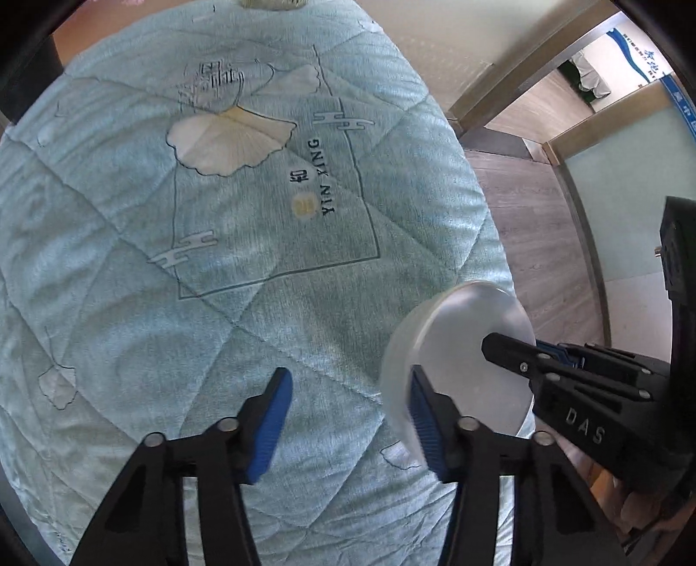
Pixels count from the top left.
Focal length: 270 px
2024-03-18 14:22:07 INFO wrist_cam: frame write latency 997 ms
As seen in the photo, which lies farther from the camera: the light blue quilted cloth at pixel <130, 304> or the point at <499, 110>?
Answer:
the point at <499, 110>
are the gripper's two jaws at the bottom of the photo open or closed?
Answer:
open, spread apart
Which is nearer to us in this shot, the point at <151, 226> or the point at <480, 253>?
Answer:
the point at <151, 226>
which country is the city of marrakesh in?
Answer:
marrakesh is in morocco.
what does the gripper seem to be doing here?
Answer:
it seems to be grasping or handling a white cup, with another black gripper at the right.
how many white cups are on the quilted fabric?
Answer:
just one
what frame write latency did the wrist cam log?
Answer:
the log shows a frame write latency of 997 ms.
